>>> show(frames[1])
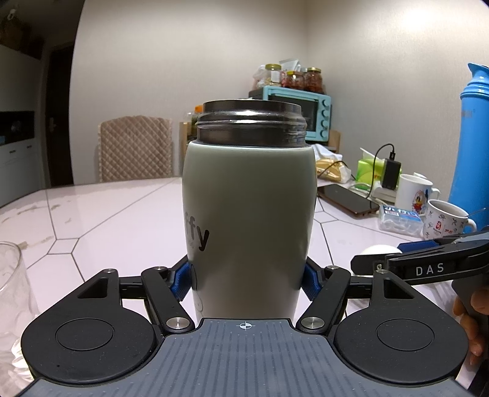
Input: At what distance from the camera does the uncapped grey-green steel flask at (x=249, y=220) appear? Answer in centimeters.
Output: about 8.3 centimeters
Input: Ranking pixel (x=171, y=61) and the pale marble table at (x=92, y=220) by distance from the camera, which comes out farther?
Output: pixel (x=171, y=61)
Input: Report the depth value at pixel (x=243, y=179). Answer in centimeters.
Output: about 7.9 centimeters
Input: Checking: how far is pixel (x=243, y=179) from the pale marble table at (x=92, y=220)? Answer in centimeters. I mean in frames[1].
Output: about 38.3 centimeters
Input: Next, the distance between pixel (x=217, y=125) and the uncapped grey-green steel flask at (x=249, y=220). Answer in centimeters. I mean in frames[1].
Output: about 3.6 centimeters
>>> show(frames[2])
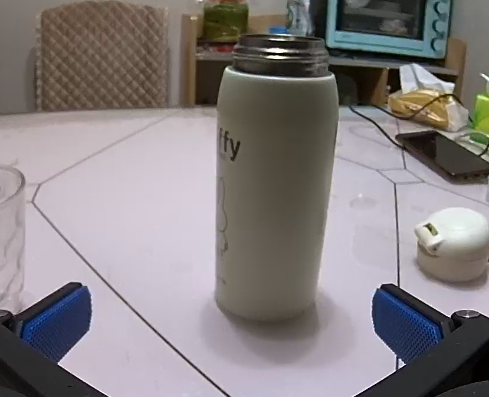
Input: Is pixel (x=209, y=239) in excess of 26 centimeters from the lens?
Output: yes
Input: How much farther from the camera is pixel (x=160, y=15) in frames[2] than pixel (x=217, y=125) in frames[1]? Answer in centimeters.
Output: 122.1 centimeters
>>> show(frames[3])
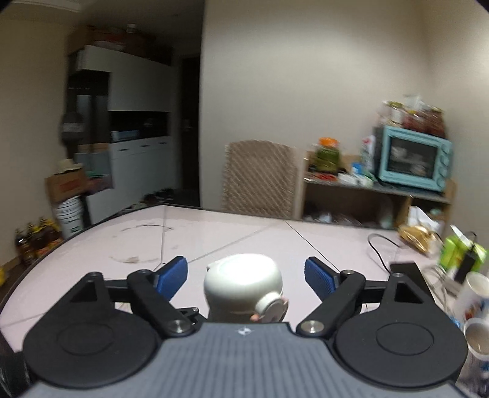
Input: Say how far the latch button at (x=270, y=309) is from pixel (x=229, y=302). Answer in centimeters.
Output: about 2.2 centimeters
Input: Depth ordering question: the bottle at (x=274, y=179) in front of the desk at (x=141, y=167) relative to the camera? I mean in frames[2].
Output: yes
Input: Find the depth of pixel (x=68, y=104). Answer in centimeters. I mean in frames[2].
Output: about 131.0 centimeters
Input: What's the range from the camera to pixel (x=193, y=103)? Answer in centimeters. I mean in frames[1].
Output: about 126.8 centimeters
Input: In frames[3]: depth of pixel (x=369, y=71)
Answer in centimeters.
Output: about 110.3 centimeters
